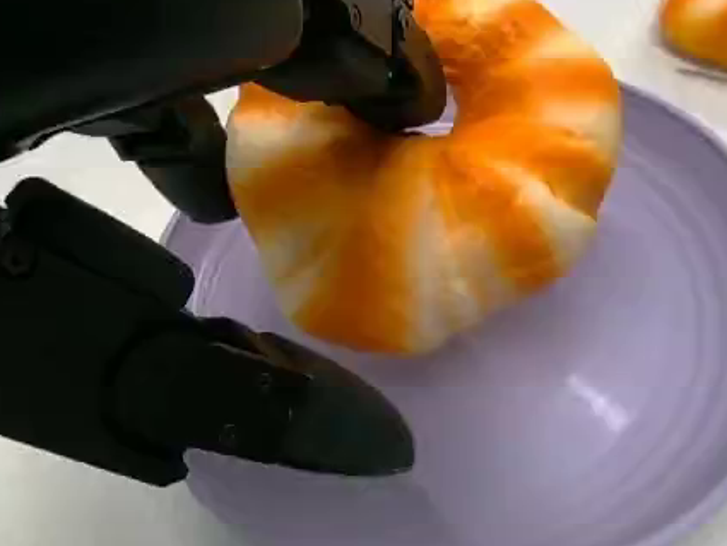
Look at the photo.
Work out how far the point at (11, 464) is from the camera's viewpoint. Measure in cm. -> 23.2 cm
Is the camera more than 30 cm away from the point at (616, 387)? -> no
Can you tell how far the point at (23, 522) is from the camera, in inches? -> 8.6 in
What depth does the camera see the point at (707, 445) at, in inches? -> 7.1 in
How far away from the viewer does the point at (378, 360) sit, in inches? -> 8.9 in
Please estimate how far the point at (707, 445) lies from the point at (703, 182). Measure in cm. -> 9.2 cm
